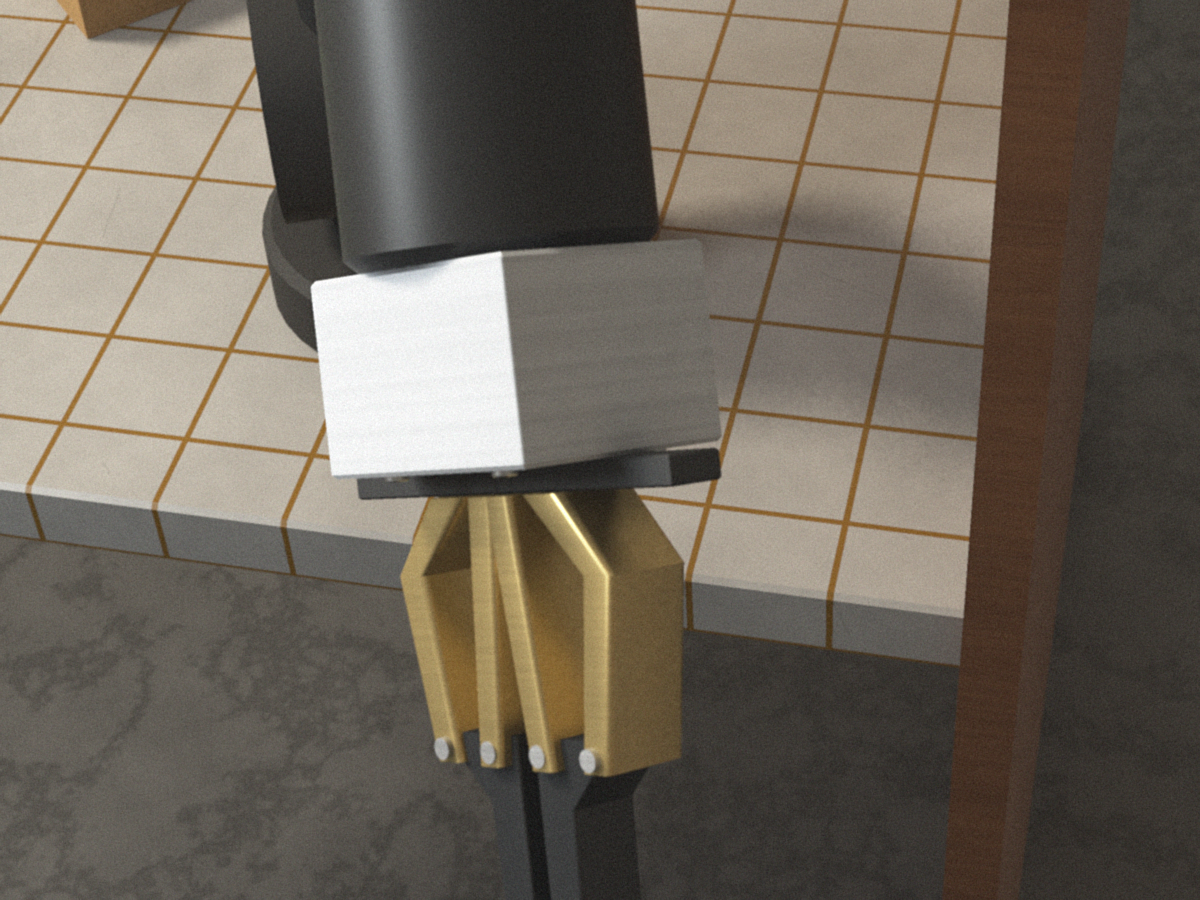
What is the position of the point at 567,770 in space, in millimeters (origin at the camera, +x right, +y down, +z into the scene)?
(-6, 62, 470)

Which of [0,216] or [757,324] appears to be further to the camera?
[0,216]

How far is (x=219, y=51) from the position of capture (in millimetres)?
1054

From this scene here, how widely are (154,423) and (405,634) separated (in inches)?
43.74

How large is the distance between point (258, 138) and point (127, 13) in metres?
0.11

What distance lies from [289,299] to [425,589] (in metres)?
0.42

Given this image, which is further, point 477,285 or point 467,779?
point 467,779

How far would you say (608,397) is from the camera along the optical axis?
45.6 centimetres

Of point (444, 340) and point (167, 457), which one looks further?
point (167, 457)

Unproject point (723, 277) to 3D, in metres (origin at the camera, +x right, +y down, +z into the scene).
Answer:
(0.047, -0.066, 0.930)

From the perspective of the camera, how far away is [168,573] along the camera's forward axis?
2053mm

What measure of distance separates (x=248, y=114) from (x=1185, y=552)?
3.907 ft

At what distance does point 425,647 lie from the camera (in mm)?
497

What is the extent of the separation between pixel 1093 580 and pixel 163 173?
117.3cm

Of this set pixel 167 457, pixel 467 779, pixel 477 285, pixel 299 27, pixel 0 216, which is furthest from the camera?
pixel 467 779

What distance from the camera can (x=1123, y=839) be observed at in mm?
1807

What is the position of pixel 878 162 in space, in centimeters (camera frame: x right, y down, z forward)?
(11.2, -11.5, 97.4)

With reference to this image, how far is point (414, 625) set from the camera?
1.636ft

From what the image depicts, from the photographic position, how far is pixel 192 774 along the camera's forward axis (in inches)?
74.78

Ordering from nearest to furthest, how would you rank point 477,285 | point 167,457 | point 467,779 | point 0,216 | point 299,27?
point 477,285, point 299,27, point 167,457, point 0,216, point 467,779

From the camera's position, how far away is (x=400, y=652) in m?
1.98

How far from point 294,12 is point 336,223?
3.95 inches

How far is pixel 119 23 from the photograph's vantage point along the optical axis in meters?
1.07
